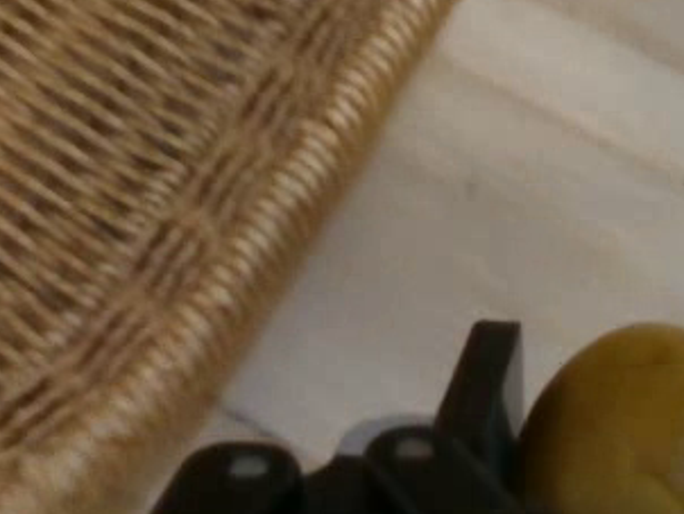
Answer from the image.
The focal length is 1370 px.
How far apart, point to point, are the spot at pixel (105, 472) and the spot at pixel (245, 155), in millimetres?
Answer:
98 mm
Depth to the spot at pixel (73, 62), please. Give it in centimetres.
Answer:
Around 31.3 cm.
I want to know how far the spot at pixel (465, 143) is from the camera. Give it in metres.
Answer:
Roughly 0.310 m.
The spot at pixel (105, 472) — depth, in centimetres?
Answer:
Maybe 22.4 cm.
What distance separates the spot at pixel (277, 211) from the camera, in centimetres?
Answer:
The camera is 22.6 cm from the spot at pixel (277, 211).
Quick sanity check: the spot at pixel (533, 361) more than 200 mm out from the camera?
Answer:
yep
